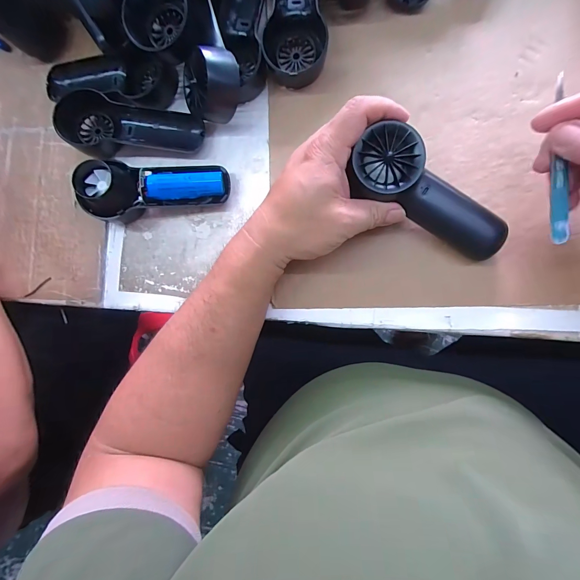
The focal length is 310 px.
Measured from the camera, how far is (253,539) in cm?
18.4

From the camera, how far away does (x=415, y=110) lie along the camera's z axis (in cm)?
29.8

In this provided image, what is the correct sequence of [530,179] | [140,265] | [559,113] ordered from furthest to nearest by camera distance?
[140,265]
[530,179]
[559,113]

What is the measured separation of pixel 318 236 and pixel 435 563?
21.1cm

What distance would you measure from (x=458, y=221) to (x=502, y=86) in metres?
0.146

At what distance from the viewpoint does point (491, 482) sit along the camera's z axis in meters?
0.205

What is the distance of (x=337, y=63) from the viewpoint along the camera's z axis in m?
0.314

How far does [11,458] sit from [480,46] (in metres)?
0.607

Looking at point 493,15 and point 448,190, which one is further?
point 493,15

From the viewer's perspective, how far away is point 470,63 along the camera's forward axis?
0.297 meters

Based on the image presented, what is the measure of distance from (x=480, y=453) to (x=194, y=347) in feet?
0.749

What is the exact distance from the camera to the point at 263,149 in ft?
1.072

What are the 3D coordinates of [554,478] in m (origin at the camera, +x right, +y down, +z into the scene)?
(0.183, 0.131, 0.216)

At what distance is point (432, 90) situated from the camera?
300 mm

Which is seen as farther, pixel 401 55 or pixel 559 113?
pixel 401 55

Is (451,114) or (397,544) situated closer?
(397,544)

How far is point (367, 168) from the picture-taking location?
0.251 m

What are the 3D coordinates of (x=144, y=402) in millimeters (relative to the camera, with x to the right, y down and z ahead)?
(-118, 91, 253)

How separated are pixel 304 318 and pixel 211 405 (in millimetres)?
116

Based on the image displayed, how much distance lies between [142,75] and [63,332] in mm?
342

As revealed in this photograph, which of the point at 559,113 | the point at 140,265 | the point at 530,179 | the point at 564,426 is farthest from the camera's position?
the point at 564,426

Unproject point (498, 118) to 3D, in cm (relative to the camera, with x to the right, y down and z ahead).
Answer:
(19.3, -15.8, 28.8)

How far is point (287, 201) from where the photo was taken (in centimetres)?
24.2
